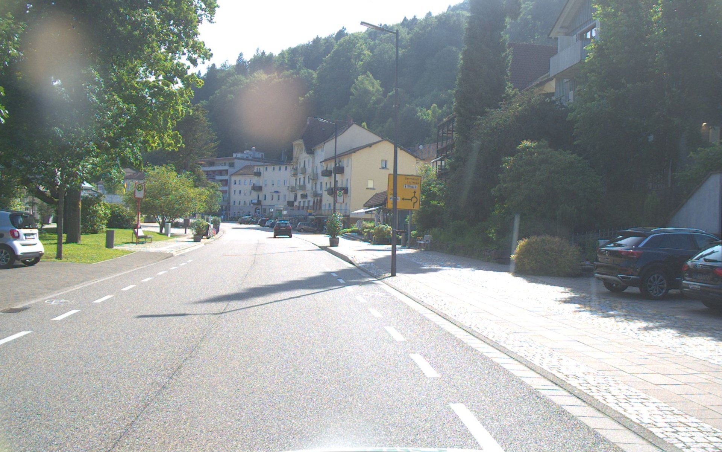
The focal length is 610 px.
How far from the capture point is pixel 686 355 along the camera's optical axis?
7.58 metres

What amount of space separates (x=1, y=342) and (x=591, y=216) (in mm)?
21609

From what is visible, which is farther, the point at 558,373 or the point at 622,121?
the point at 622,121

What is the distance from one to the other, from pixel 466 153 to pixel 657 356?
25.0 metres

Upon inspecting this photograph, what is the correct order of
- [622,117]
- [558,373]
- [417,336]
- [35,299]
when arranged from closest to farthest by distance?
[558,373] < [417,336] < [35,299] < [622,117]

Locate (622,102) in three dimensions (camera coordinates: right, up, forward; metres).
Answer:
(10.32, 4.62, 24.55)

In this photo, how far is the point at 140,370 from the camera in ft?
20.9

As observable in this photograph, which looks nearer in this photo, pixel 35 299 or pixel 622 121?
pixel 35 299

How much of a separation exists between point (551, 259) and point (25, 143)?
17.0 meters

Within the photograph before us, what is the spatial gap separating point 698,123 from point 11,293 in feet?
86.7

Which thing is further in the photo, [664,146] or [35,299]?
[664,146]

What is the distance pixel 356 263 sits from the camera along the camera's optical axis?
23154mm

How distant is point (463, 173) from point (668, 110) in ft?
31.7

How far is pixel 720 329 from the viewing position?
963 cm

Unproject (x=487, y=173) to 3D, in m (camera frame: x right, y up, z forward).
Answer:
(5.67, 2.19, 28.52)

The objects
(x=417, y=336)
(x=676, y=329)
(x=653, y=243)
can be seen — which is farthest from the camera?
(x=653, y=243)

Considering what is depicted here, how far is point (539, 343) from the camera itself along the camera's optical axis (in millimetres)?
8086

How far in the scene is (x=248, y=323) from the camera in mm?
9436

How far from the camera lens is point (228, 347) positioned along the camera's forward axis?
7.52 meters

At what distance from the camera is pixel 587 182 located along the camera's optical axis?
2286 centimetres

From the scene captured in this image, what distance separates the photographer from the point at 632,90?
77.1 feet

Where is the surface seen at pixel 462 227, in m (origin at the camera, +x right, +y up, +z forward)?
(4.99, -0.24, 31.65)

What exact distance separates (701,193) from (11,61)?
18.3m
